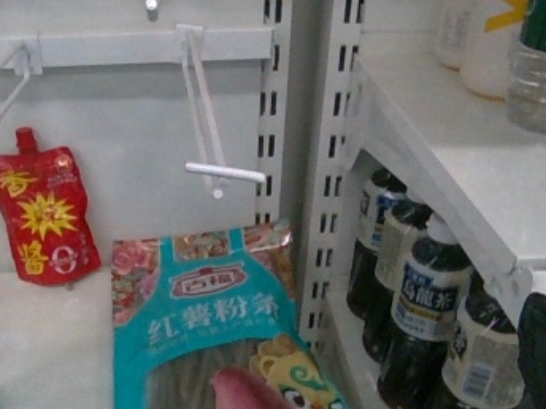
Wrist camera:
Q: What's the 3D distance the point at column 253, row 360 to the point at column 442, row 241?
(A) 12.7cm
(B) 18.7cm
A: B
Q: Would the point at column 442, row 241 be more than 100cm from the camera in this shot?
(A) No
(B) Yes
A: A
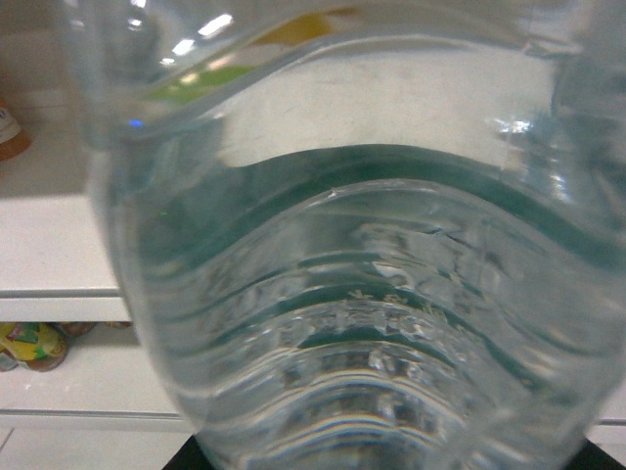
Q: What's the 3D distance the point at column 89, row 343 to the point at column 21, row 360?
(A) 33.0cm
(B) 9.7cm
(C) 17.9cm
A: B
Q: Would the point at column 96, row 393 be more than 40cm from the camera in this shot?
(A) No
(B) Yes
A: B
